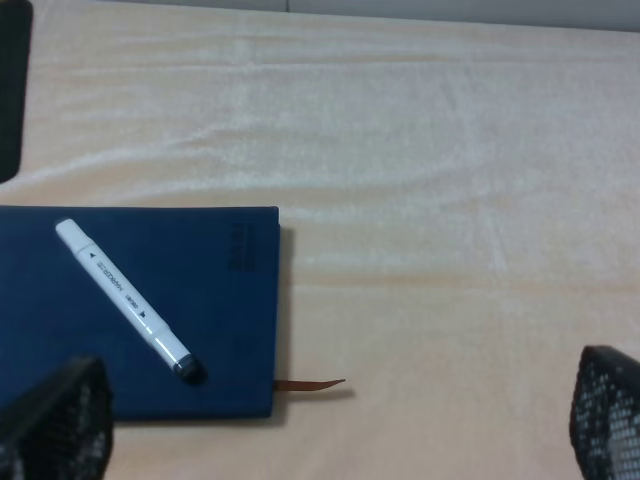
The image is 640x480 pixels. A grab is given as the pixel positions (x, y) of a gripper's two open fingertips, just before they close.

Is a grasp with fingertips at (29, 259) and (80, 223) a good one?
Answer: No

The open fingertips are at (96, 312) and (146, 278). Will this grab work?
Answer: Yes

